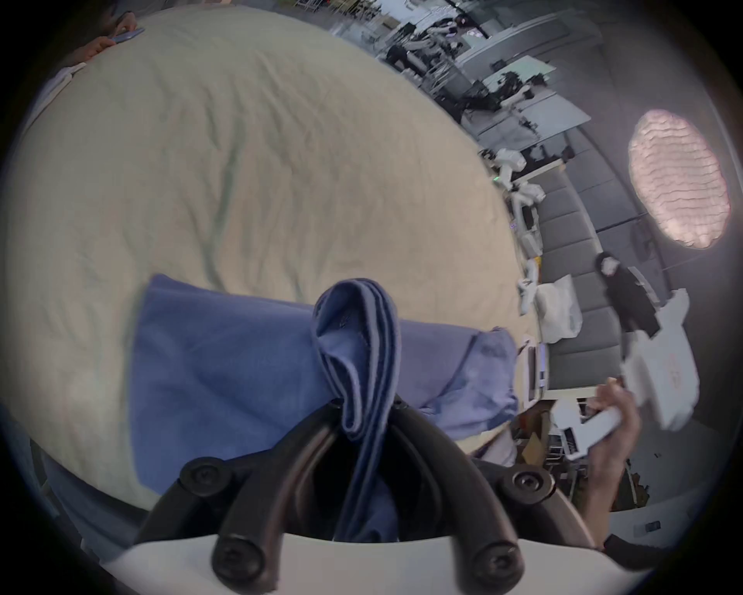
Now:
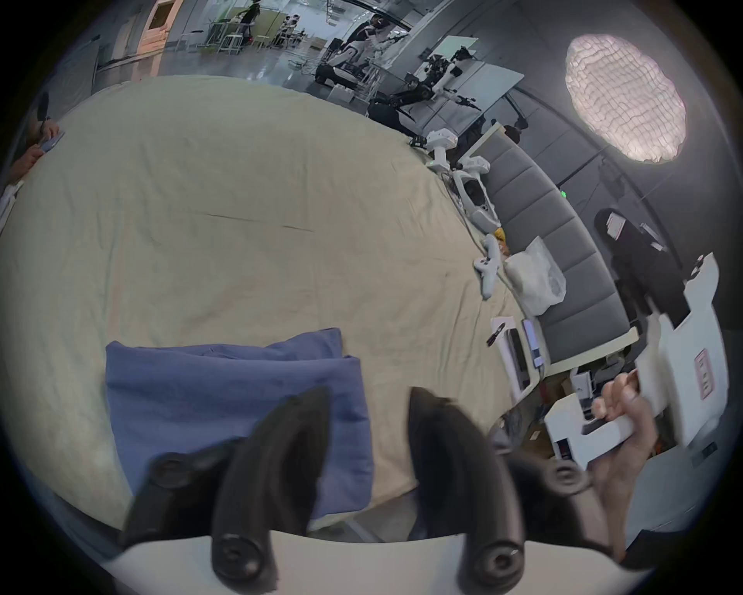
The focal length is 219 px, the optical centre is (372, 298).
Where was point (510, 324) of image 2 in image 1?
[532, 343]
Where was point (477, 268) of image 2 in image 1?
[520, 286]
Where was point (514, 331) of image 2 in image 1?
[534, 350]
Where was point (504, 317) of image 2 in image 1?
[529, 335]
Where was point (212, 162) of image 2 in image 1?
[341, 109]
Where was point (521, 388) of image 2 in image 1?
[529, 400]
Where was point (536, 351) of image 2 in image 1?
[542, 373]
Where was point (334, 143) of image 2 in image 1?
[432, 134]
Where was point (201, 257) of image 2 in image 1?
[342, 200]
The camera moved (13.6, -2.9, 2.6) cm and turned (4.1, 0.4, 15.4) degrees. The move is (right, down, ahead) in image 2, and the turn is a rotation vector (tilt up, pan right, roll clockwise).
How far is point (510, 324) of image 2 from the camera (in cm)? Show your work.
Same point in image 1: (532, 343)
Lens distortion: too large to triangulate
Estimated depth: about 52.2 cm
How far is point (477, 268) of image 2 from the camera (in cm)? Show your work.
Same point in image 1: (520, 286)
Lens distortion: too large to triangulate
Estimated depth: about 54.2 cm
